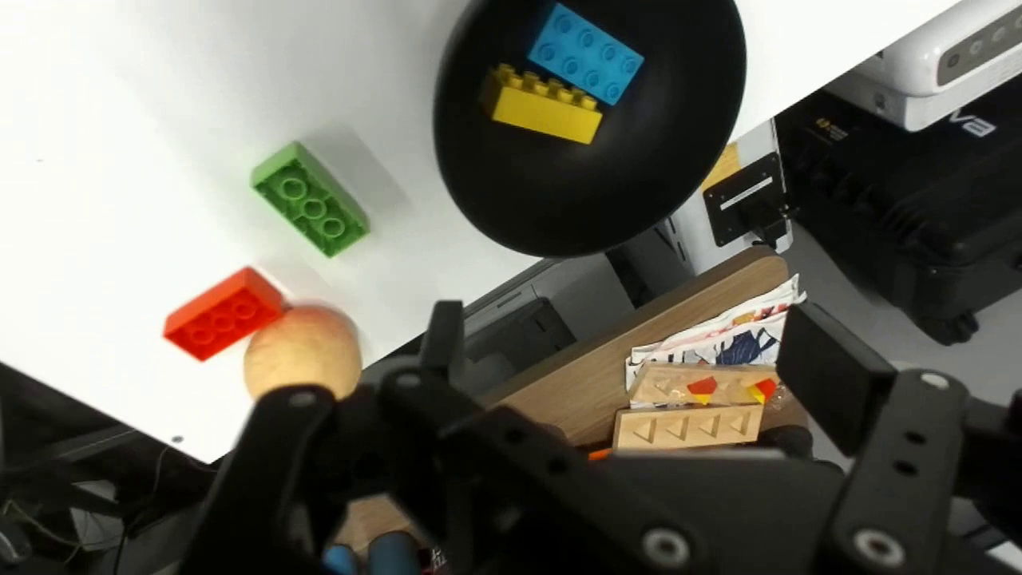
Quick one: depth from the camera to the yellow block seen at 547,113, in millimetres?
It's about 330 millimetres away.
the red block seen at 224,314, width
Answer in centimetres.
Close to 3.7 centimetres.
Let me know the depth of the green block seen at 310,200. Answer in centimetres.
About 33.1 centimetres from the camera.
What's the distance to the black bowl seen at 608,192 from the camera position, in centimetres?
I'd estimate 37.1 centimetres.
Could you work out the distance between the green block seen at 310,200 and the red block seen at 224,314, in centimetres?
Roughly 9.8 centimetres.
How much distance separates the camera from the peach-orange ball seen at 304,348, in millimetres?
Depth: 360 millimetres.
